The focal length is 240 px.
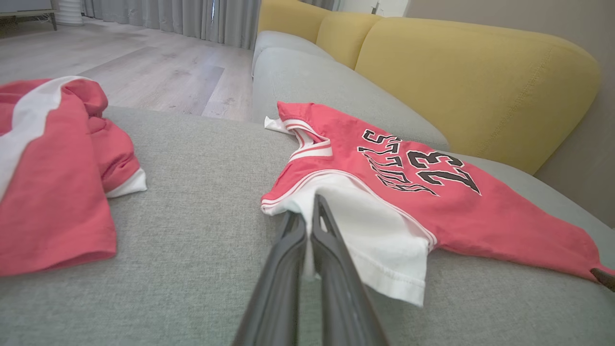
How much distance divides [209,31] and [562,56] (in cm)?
345.9

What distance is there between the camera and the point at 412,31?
1.032 metres

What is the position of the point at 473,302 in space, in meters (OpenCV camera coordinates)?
(0.129, 0.093, 0.179)

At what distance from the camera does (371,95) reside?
0.797 m

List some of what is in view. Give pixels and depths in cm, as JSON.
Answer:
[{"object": "pale wood floor", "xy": [143, 71], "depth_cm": 150.0}, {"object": "rounded yellow backrest", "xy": [456, 71], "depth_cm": 77.0}]

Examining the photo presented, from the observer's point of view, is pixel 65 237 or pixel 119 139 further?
pixel 119 139

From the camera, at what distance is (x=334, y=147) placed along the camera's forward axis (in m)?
0.313

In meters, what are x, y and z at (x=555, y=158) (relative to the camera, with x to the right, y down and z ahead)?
(0.804, -0.081, 0.727)

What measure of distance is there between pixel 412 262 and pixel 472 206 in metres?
0.176

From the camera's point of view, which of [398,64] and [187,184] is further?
[398,64]

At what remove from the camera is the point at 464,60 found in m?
0.742

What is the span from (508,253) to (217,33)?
3.663 metres

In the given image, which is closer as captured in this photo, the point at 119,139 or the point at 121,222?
the point at 121,222

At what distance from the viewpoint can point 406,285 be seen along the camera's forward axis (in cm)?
13.5

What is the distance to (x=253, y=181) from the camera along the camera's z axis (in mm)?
230

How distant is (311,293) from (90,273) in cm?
13.2

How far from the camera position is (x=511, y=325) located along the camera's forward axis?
172 mm

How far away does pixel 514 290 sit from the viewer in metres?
0.199
